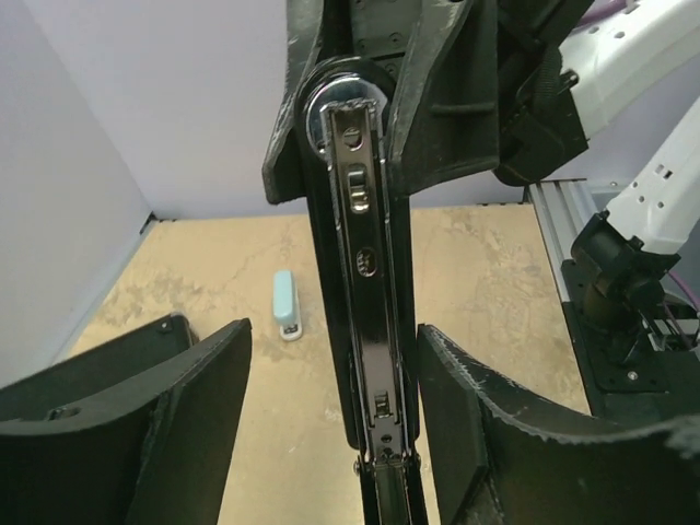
Question: What depth does the camera see the point at (486, 101) at?
a: 244 mm
b: 76 mm
c: 166 mm
d: 113 mm
Answer: c: 166 mm

Question: What depth does the camera see the point at (36, 282) at?
a: 967 mm
b: 623 mm
Answer: b: 623 mm

Question: What depth does the camera see the point at (288, 232) at?
a: 317 mm
b: 488 mm
c: 1155 mm
d: 750 mm
Answer: d: 750 mm

Question: What depth does the camera see the point at (405, 69) at?
a: 40 mm
b: 90 mm
c: 134 mm
d: 60 mm
Answer: c: 134 mm

